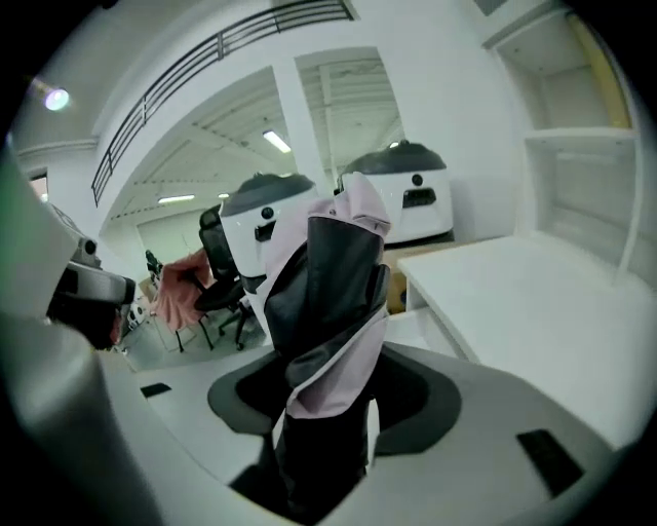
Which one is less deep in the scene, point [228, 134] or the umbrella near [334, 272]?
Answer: The umbrella near [334, 272].
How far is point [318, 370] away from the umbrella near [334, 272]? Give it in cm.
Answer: 5.2 centimetres.
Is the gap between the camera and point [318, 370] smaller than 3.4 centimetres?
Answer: No.
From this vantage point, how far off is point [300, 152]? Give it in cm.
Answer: 120.1 centimetres.
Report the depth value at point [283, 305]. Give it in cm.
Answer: 8.3 centimetres.
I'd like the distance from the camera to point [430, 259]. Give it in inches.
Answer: 11.5 inches.
